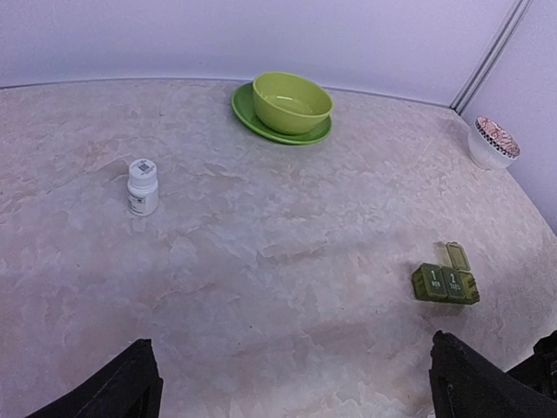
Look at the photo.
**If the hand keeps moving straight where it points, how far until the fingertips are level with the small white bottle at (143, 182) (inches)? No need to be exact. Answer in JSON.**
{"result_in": 7}

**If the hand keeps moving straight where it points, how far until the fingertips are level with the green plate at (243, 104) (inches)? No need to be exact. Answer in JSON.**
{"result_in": 15}

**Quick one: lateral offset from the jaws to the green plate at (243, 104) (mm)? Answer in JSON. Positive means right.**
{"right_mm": -64}

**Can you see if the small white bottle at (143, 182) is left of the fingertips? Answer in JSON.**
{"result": true}

